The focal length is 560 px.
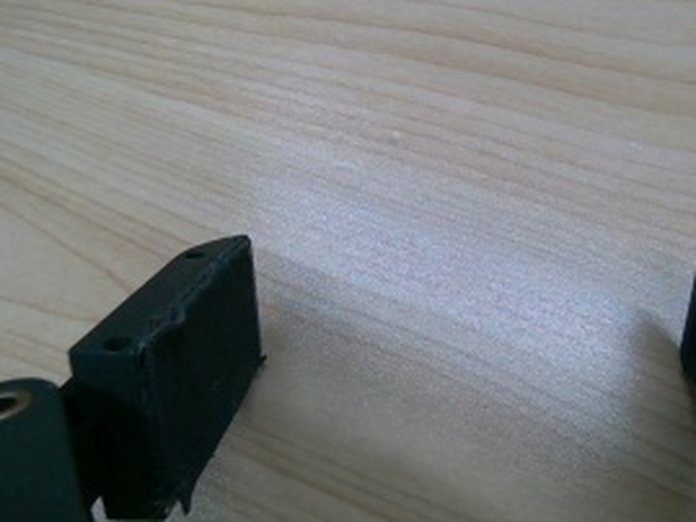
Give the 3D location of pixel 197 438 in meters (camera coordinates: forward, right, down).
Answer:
(0.074, -0.019, 0.022)

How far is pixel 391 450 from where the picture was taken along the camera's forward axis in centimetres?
9.5

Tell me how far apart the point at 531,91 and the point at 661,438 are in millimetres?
79

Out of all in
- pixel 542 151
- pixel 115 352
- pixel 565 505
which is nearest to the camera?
pixel 115 352

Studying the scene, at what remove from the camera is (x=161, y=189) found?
0.12 metres

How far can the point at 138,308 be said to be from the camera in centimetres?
7.1

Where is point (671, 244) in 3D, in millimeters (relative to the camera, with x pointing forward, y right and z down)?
(104, 64, -3)

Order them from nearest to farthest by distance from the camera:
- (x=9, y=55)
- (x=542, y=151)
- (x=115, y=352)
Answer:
(x=115, y=352) → (x=542, y=151) → (x=9, y=55)

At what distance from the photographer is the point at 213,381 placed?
7.8 cm

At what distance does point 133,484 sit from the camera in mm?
68

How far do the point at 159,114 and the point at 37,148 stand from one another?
27 mm

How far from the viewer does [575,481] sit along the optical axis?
0.291 feet

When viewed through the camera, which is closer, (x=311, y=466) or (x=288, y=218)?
(x=311, y=466)

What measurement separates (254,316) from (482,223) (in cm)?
4.8

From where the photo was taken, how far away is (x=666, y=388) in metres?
0.09

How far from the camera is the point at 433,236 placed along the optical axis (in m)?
0.11

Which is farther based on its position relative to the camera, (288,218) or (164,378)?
(288,218)

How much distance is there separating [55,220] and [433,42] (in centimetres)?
9.3

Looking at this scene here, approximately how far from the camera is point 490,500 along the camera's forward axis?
0.09 meters

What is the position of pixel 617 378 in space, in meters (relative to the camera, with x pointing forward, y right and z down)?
(0.095, 0.048, 0.021)

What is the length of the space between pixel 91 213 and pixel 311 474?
0.07 meters

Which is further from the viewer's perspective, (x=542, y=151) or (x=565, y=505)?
(x=542, y=151)

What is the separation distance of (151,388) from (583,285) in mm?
77
